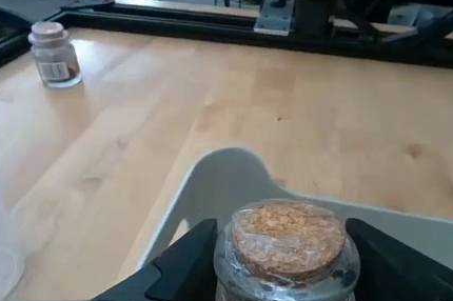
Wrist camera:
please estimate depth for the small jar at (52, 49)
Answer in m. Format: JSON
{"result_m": 0.349}
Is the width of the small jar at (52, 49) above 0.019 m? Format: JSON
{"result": true}
